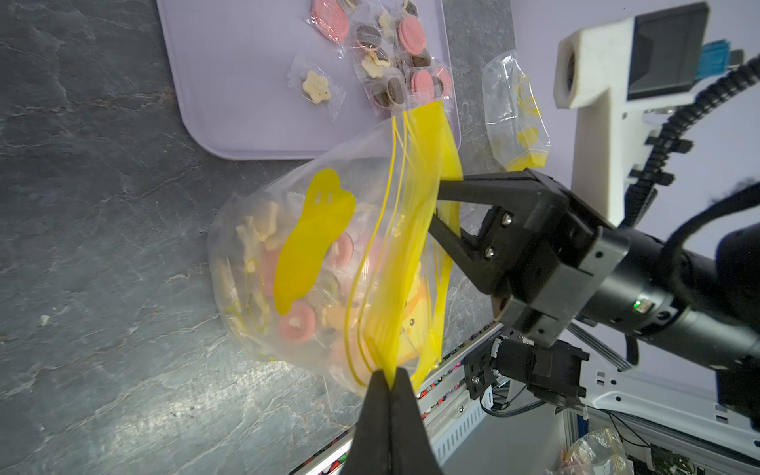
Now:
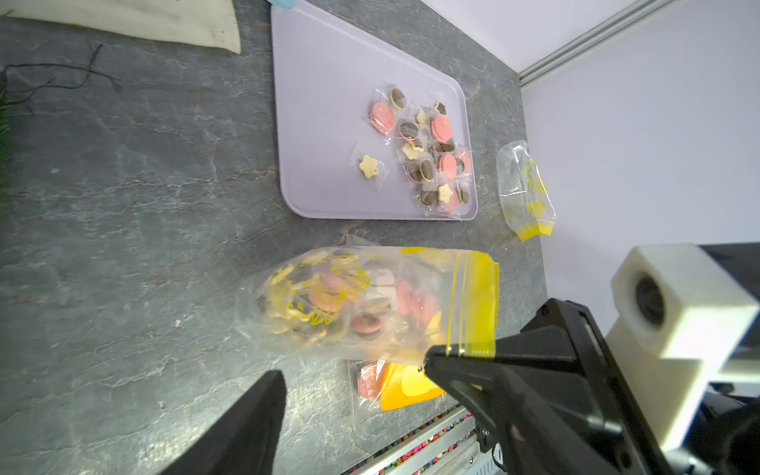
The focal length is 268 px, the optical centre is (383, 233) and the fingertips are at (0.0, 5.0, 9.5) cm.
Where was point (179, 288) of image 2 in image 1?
[37, 272]
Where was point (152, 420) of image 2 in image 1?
[33, 449]
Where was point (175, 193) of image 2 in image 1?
[0, 131]
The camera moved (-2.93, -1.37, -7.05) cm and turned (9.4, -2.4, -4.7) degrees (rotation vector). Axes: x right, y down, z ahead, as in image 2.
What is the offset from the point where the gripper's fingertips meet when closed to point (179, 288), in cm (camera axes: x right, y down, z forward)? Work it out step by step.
In image 1: (37, 272)
Lens distortion: small
Corrected for the turn = (37, 272) rotated by (-9.4, 2.4, 4.7) degrees = (53, 287)
Disparity in x = 53 − 179 = -126 px
Pixels from centre = 53 − 383 = -330 px
Depth = (focal length × move right − pixels from centre × move ahead) ÷ disparity = (268 × (-2.93) − (-330) × (-7.05)) ÷ (-126) = (-785.24 − 2326.5) ÷ (-126) = -3111.74 ÷ (-126) = 24.7 cm
Right of the camera ≈ -18.8 cm
Down from the camera ≈ 4.7 cm
From the fingertips = (right, down, depth) − fingertips = (-18.8, 4.7, 24.7) − (0.0, 5.0, 9.5) = (-18.8, -0.3, 15.2) cm
Is that point where the fingertips would close? no
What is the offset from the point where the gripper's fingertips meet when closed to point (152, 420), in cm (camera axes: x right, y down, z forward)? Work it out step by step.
In image 1: (33, 449)
Lens distortion: small
Corrected for the turn = (33, 449) rotated by (-9.4, 2.4, 4.7) degrees = (-6, 482)
Disparity in x = -6 − 152 = -158 px
Pixels from centre = -6 − 383 = -389 px
Depth = (focal length × move right − pixels from centre × move ahead) ÷ disparity = (268 × (-2.93) − (-389) × (-7.05)) ÷ (-158) = (-785.24 − 2742.45) ÷ (-158) = -3527.69 ÷ (-158) = 22.3 cm
Right of the camera ≈ -19.2 cm
Down from the camera ≈ 14.6 cm
From the fingertips = (right, down, depth) − fingertips = (-19.2, 14.6, 22.3) − (0.0, 5.0, 9.5) = (-19.2, 9.6, 12.8) cm
Is that point where the fingertips would close? no
